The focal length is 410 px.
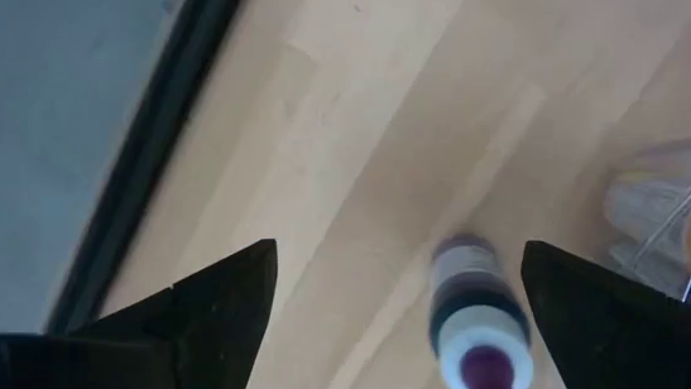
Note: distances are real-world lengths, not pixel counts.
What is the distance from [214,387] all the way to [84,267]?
21.3 cm

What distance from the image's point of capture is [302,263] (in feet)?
0.760

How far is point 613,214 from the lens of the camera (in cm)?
19.7

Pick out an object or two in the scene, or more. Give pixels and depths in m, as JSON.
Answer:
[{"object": "purple bottle", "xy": [475, 326], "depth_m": 0.126}]

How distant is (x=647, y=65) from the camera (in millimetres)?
186

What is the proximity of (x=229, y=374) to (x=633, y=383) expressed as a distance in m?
0.072

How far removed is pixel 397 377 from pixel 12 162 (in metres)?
1.178

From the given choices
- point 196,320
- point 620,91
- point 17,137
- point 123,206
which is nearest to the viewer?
point 196,320

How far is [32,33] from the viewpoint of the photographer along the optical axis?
931mm

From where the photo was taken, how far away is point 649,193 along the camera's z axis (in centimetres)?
19.2

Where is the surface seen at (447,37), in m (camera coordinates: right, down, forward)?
(0.051, -0.078, 0.201)

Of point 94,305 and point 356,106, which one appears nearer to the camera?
point 356,106

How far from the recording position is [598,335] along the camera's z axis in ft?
0.240

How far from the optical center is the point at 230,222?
237 mm

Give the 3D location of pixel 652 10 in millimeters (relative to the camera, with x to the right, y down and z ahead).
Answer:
(142, -85, 182)

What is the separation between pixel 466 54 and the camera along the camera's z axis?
0.200 metres

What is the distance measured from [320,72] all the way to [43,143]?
1057 millimetres
